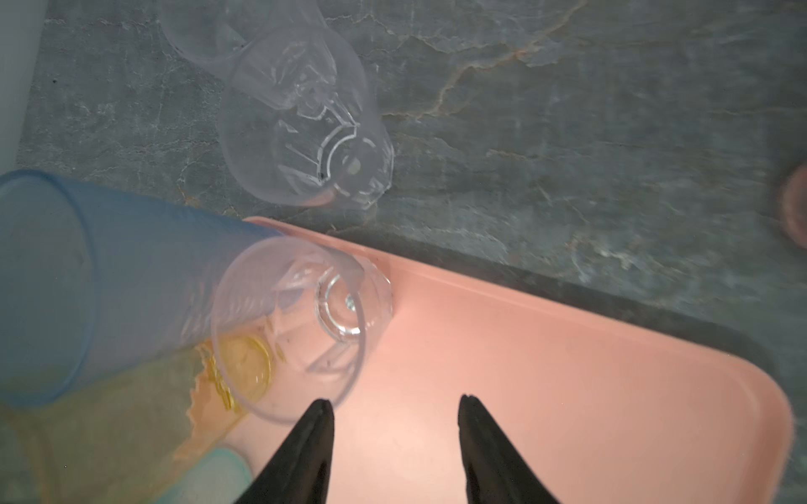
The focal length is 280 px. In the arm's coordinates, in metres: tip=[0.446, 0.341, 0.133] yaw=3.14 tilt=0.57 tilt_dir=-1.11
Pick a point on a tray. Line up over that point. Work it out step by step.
Tray: at (637, 417)
Going straight down, the gripper lands at: (435, 329)
Error right in the picture ≈ 0.125 m
Error up in the picture ≈ -0.045 m
Picture right, in the arm's axes = (cos(yaw), sin(yaw)) = (cos(3.14), sin(3.14)) = (-1.000, 0.002)
Picture up, in the arm's axes = (-sin(yaw), cos(yaw)) = (-0.002, -1.000)
Move = error right * picture right + error up * picture up = 0.125 * (-1.000, 0.002) + (-0.045) * (-0.002, -1.000) = (-0.125, 0.045) m
New position = tip + move = (0.446, 0.341) + (-0.125, 0.045) = (0.321, 0.386) m
Length of the move = sqrt((-0.125)^2 + 0.045^2) = 0.133 m
Already lined up (within 0.02 m)? 0.133 >= 0.02, so no
